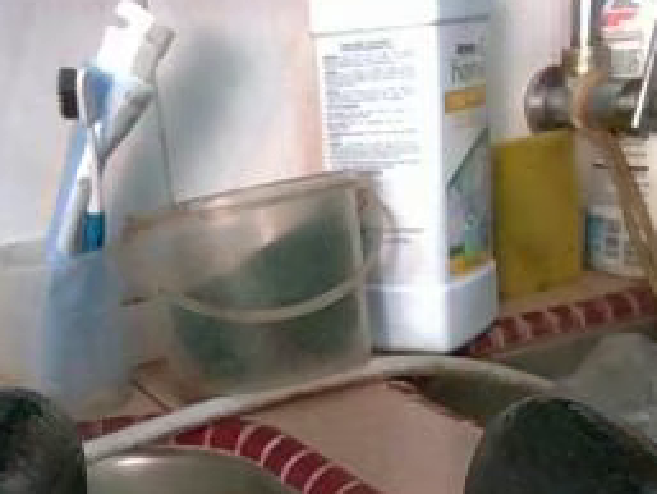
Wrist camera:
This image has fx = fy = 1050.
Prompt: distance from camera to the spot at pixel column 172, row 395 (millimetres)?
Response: I'd say 480 millimetres.

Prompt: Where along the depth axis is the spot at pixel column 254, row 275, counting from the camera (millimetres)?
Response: Depth: 459 millimetres.

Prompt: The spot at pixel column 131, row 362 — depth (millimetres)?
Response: Depth: 495 millimetres.

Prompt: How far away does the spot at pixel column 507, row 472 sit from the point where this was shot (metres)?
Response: Roughly 0.098 metres.

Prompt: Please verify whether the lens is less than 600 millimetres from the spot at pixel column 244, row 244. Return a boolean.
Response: true

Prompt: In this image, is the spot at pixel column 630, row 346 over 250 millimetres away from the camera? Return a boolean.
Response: true

